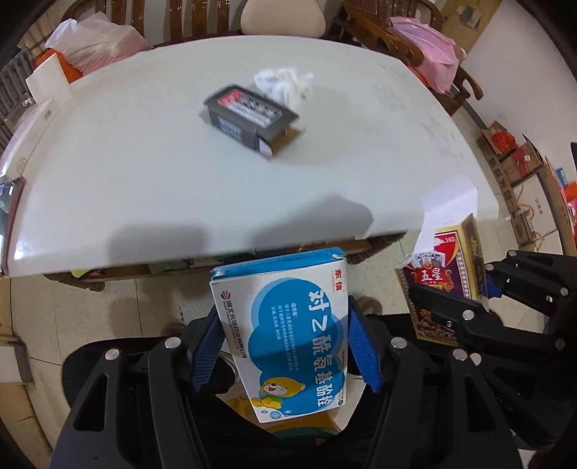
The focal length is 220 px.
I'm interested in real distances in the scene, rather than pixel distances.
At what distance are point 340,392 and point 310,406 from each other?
20mm

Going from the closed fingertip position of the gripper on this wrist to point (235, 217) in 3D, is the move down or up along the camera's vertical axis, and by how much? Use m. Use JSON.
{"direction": "up", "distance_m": 0.056}

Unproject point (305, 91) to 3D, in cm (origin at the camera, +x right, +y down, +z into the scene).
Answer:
(2.5, -19.6, 24.0)

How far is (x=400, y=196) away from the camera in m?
0.212

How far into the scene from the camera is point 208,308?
625mm

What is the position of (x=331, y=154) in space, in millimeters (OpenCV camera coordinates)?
(47, -91, 213)

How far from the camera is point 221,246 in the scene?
170 millimetres

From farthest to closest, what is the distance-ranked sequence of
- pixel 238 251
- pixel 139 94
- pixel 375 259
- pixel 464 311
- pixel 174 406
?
pixel 375 259
pixel 139 94
pixel 238 251
pixel 464 311
pixel 174 406

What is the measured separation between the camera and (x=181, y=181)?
0.180 meters

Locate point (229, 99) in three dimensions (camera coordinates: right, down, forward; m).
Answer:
(-0.058, -0.147, 0.189)

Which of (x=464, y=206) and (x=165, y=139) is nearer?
(x=464, y=206)

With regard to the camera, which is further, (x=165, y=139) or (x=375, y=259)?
(x=375, y=259)

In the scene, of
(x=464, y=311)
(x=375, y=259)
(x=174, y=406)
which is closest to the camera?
(x=174, y=406)

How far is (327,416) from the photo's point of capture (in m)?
0.400

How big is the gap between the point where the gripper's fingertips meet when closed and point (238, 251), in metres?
0.064

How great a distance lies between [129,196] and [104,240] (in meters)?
0.048

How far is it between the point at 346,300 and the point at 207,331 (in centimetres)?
6.2

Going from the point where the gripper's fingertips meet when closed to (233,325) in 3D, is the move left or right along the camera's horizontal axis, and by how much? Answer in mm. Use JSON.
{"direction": "left", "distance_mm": 23}

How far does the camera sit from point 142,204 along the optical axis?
0.168m

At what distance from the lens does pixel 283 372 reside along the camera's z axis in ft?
0.328

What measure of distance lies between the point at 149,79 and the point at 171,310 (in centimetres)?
61.7

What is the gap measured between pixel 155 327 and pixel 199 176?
0.609 meters

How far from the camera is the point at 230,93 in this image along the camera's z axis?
7.56 inches

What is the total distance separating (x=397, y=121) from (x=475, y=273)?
10.51 inches

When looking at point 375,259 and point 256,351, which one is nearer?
point 256,351

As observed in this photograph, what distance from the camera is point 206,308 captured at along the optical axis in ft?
2.048

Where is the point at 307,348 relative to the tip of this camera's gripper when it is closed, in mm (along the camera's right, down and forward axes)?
(10, 16, -32)
